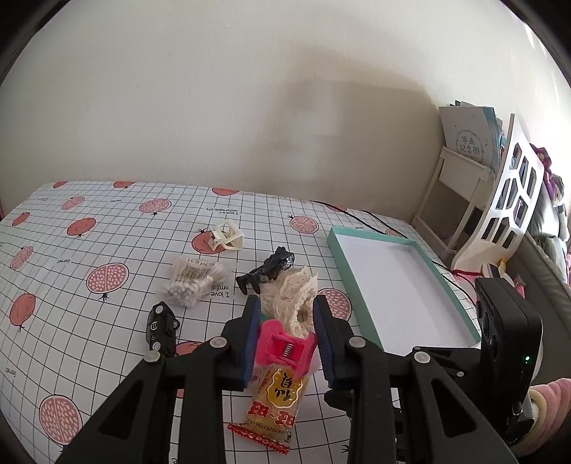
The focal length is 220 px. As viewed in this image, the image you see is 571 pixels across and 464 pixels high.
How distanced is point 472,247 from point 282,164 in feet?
1.856

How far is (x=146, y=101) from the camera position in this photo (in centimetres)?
40.9

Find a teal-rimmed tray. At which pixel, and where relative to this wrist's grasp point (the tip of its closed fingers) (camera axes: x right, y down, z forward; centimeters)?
(342, 267), offset (9.4, 0.0, 21.7)

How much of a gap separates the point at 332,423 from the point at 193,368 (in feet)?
0.599

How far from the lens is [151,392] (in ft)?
0.160

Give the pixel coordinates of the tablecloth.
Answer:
(89, 322)

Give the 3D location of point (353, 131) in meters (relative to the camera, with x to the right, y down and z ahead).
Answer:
(0.190, -0.316, 0.528)

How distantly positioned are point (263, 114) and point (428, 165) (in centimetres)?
54.7

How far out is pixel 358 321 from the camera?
0.900 ft

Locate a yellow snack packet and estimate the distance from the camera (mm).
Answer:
(274, 400), 154 mm

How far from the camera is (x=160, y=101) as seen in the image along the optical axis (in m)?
0.419

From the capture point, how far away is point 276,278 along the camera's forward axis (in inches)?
10.54

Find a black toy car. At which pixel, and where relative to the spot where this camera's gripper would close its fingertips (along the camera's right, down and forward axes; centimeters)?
[161, 328], offset (-12.1, 4.6, 4.8)

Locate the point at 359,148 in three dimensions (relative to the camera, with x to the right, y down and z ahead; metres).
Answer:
(0.212, -0.278, 0.559)

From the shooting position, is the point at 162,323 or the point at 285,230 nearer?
the point at 162,323

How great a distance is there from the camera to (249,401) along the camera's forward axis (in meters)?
0.168

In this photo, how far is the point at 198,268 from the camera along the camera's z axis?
256mm

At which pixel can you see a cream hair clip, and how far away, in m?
[226, 235], 0.345 m

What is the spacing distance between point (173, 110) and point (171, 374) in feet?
2.000

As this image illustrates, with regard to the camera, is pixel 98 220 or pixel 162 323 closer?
pixel 162 323

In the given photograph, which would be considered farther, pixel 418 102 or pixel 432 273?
pixel 418 102

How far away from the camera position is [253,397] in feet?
0.519
